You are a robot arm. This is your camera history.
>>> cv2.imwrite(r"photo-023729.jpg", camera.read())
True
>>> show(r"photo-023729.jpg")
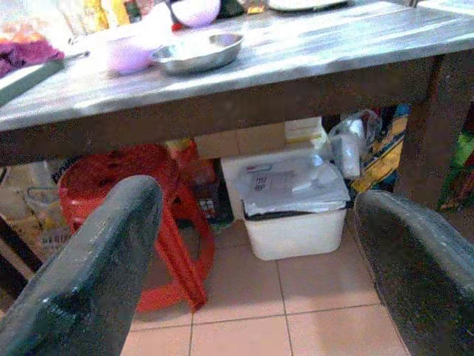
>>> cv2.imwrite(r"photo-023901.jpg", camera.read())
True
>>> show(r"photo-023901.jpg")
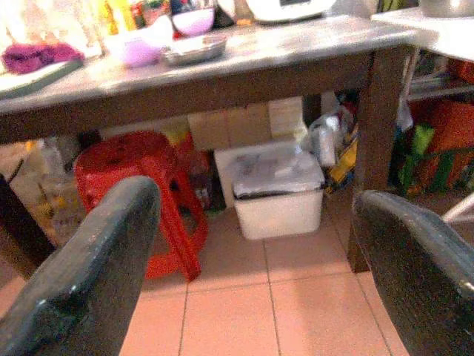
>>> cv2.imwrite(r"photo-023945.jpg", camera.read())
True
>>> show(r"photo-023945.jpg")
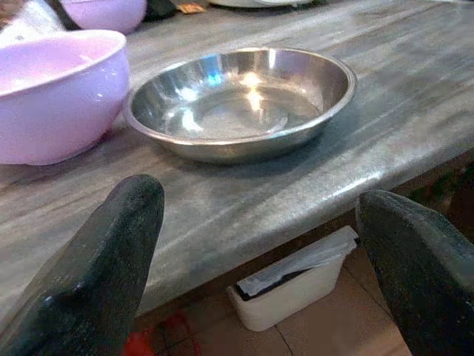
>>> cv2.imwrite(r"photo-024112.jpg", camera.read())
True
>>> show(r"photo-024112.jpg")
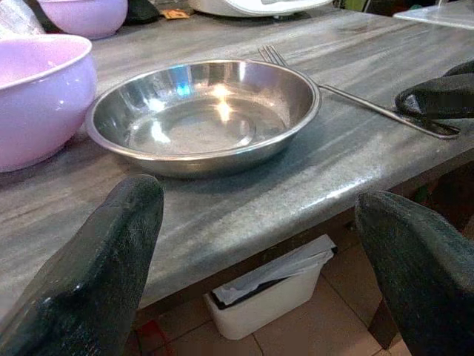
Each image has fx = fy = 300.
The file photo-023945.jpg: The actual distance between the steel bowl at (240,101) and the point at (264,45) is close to 6.3in.
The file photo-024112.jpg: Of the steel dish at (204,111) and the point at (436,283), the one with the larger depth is the steel dish at (204,111).
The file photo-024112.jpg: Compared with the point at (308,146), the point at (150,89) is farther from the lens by 1.5in.
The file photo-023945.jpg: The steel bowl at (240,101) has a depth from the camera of 9.4in.
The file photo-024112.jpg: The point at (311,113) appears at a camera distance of 7.1in.
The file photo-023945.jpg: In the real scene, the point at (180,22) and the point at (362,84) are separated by 14.8in, point to point.
